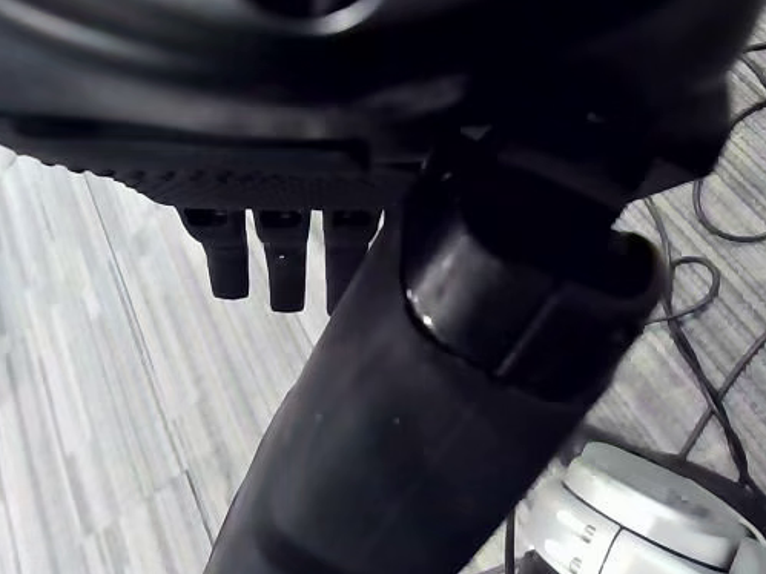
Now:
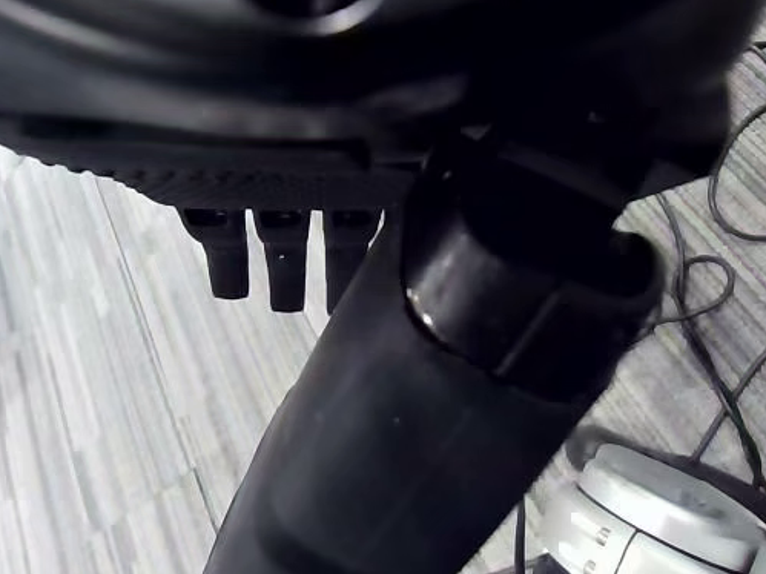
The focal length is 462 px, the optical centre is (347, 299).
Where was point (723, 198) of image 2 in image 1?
[708, 200]
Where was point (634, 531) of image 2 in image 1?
[619, 529]
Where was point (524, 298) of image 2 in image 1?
on the gripper
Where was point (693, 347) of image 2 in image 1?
[679, 347]
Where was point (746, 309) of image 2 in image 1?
[731, 309]
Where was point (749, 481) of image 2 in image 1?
[735, 479]
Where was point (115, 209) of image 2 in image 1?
[107, 211]
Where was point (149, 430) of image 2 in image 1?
[141, 432]
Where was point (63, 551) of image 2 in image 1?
[55, 555]
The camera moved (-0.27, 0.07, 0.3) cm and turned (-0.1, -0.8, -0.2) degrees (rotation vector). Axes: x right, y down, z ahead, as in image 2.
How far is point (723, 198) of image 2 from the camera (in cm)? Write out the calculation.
Match in image 1: (708, 200)
Lens distortion: small
With the camera's turn undone = (708, 200) rotated by (0.1, 0.8, 0.2) degrees = (719, 199)
Shift in x = 719 - 723 = -4 px, too small to triangulate
Estimated depth ~ 50.3 cm
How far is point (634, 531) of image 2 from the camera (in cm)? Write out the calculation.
Match in image 1: (619, 529)
Lens distortion: small
With the camera's turn undone = (619, 529) rotated by (0.1, 0.8, 0.2) degrees = (627, 531)
Shift in x = 627 - 634 = -7 px, too small to triangulate
Estimated depth ~ 26.8 cm
